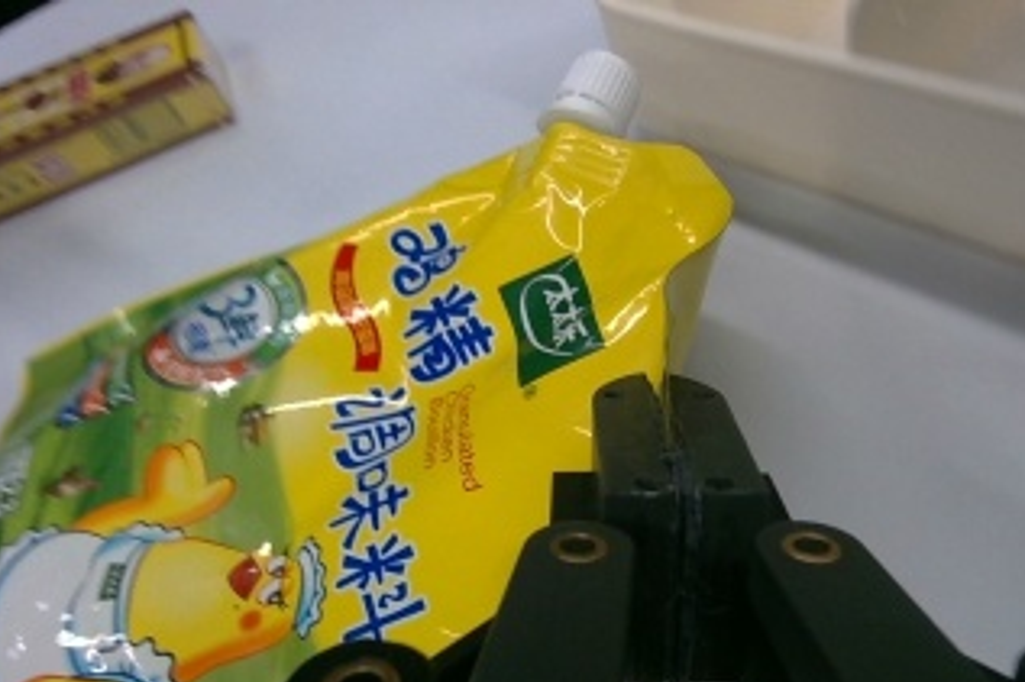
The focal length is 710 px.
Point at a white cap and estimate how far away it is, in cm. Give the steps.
Position in the image: (599, 88)
Opposite edges: (560, 87), (631, 110)
Size in the image = √((631 - 560)² + (110 - 87)²) = 75 px
Actual size ≈ 1.9 cm
Distance = focal length · actual size / size in the image = 710 · 1.9 / 75 = 18.0 cm
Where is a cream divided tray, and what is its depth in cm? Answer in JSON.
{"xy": [1016, 121], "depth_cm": 14.0}
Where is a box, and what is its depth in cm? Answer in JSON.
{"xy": [37, 137], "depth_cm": 26.7}
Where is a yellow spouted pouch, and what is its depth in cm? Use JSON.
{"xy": [257, 492], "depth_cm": 14.8}
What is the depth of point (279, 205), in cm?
25.2
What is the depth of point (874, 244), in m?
0.191
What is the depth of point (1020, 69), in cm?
21.2
